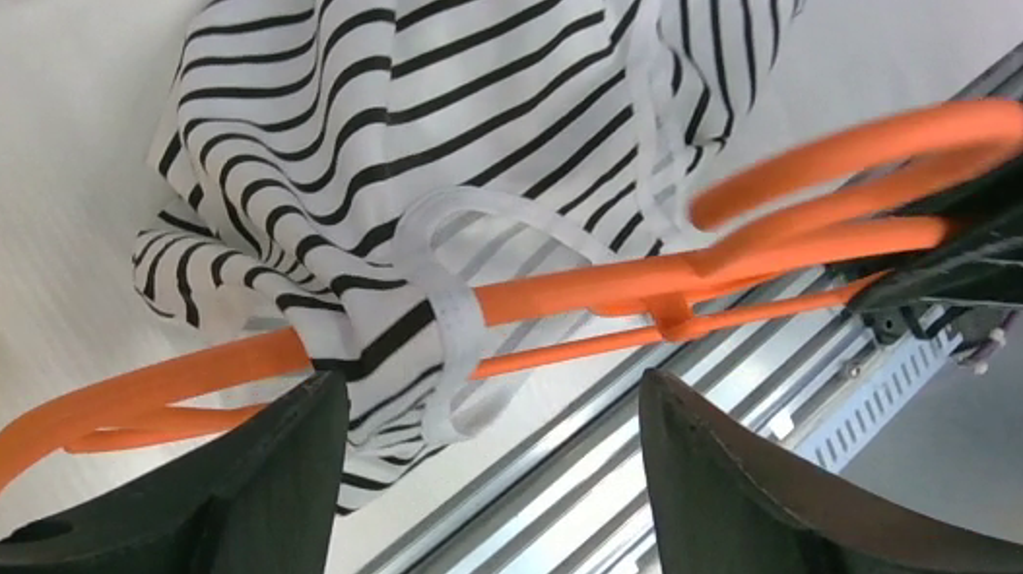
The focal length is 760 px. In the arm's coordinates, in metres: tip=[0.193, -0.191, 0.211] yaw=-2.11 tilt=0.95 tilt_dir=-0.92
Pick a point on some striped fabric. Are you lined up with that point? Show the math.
Striped fabric: at (534, 14)
Where the gripper would land if it went straight down: (438, 371)
Gap right in the image ≈ 0.104 m
Gap up in the image ≈ 0.140 m
Image right, in the arm's axes = (cos(yaw), sin(yaw)) = (cos(-2.11), sin(-2.11)) = (-0.513, -0.858)
Image up, in the arm's axes = (-sin(yaw), cos(yaw)) = (0.858, -0.513)
Move = gap right × image right + gap up × image up = 0.104 × (-0.513, -0.858) + 0.140 × (0.858, -0.513) = (0.067, -0.161) m
Target = tip + move = (0.193, -0.191) + (0.067, -0.161) = (0.260, -0.352) m
Length of the move = √(0.067² + (-0.161)²) = 0.174 m
Lined up (within 0.02 m)? 0.174 ≥ 0.02, so no
